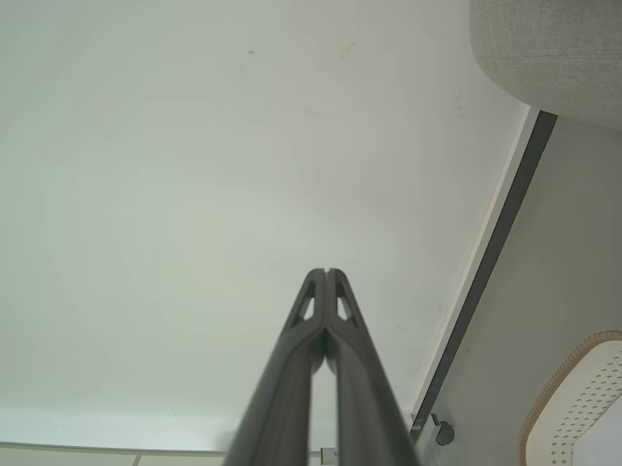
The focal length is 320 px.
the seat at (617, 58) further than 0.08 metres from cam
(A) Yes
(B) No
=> A
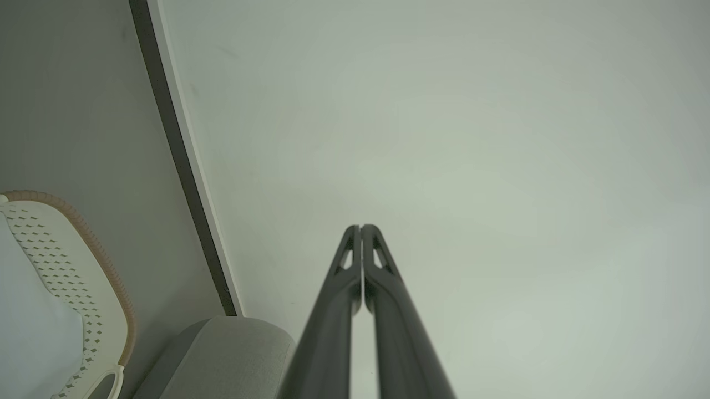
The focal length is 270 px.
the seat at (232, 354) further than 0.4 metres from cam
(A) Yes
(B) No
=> A
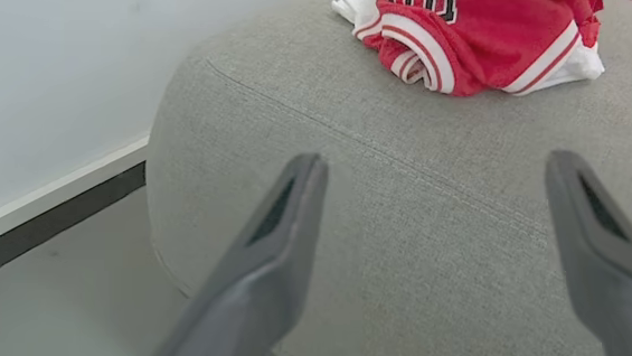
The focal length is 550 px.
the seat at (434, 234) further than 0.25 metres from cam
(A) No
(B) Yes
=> B
